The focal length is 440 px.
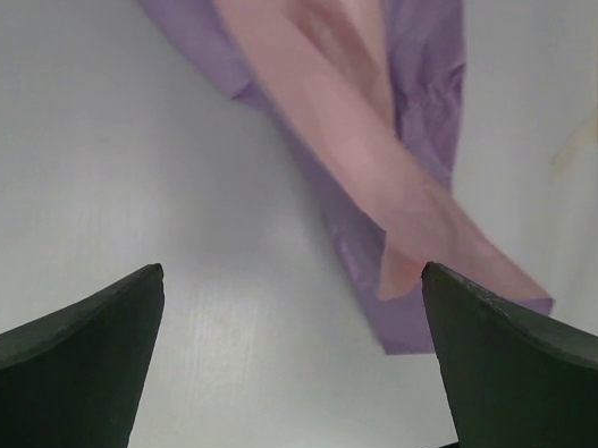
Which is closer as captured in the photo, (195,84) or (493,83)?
(195,84)

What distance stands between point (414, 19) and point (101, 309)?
33.5cm

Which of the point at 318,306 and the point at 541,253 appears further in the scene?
the point at 541,253

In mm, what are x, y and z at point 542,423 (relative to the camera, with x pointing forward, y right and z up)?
(78, 43, -35)

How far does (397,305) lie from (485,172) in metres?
0.165

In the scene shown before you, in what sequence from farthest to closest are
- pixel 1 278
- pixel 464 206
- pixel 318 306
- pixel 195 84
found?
pixel 464 206
pixel 318 306
pixel 195 84
pixel 1 278

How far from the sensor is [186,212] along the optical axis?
12.13 inches

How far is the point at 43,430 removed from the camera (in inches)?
3.11

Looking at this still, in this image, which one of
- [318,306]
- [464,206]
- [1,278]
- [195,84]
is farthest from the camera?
[464,206]

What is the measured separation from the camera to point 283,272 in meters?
0.349

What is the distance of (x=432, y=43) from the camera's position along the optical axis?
354mm

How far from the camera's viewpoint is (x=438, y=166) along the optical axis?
0.401 metres

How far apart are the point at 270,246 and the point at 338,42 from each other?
6.10 inches

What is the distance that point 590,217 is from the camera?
1.843 feet

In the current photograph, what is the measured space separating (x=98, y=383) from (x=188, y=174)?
22.1 cm

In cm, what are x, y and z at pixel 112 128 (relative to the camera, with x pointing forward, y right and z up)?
(27.9, -11.8, 6.0)

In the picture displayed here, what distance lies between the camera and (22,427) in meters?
0.073

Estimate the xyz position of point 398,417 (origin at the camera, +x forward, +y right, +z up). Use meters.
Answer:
(0.431, 0.097, -0.189)

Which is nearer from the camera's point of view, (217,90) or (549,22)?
(217,90)

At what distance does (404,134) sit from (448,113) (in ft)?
0.131

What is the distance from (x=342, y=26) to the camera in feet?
0.951

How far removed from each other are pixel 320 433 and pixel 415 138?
27.0 centimetres

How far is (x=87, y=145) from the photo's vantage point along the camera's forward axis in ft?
0.891
